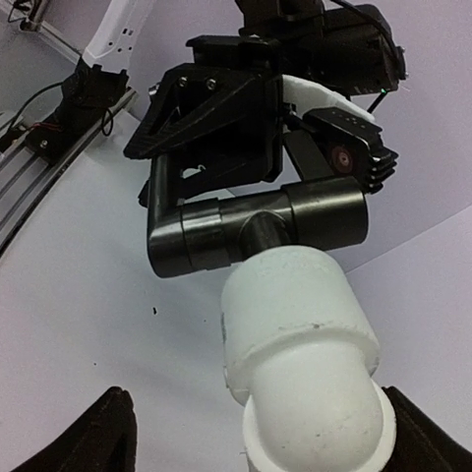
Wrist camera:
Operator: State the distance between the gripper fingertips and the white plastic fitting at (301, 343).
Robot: Approximately 1.5 inches
